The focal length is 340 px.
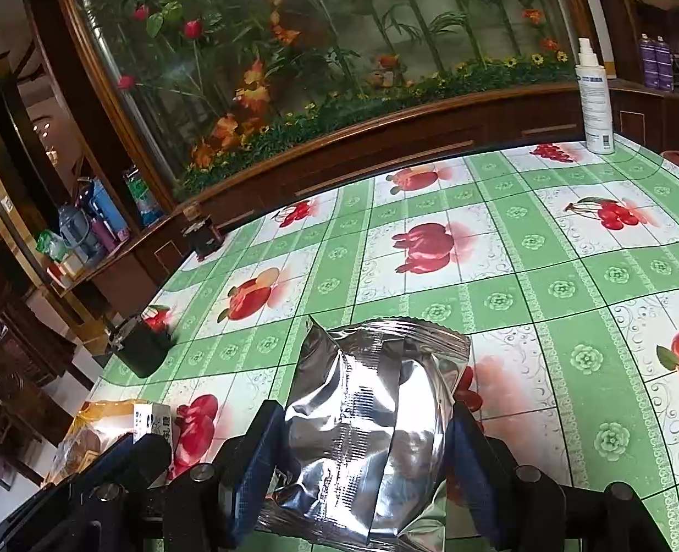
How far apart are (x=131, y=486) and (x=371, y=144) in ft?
3.861

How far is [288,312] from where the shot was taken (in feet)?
1.089

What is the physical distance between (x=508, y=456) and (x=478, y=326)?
15.8 cm

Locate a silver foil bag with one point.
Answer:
[373, 423]

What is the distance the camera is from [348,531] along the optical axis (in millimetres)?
82

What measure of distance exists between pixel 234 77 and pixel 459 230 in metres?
1.146

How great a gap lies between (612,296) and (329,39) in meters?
1.189

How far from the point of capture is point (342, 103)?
44.22 inches

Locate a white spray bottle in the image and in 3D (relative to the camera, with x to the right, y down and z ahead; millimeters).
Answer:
[592, 98], at (337, -261, 319)

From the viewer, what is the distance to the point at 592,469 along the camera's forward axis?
11.4cm

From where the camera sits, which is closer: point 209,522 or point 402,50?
point 209,522

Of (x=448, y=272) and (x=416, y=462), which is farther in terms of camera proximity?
(x=448, y=272)

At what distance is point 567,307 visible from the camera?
201 millimetres

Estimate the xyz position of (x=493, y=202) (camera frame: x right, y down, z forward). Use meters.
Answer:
(0.173, -0.088, 0.350)

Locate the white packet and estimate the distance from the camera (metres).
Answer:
[153,423], 0.136 metres

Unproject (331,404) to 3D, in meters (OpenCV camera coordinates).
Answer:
(-0.003, 0.042, 0.104)

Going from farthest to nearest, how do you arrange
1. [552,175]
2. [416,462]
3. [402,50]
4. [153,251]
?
1. [153,251]
2. [402,50]
3. [552,175]
4. [416,462]

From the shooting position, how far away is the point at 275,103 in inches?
44.37

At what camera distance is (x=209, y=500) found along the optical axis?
0.064m

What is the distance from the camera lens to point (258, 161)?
1231 millimetres
